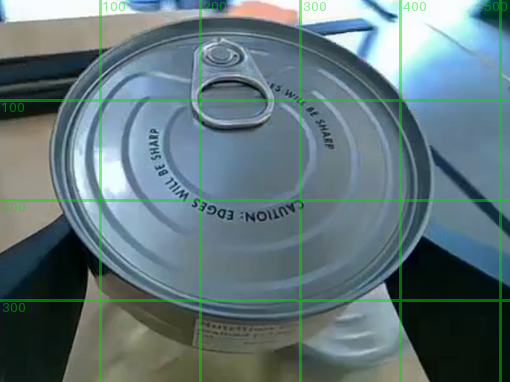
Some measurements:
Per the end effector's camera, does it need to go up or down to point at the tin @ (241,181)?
up

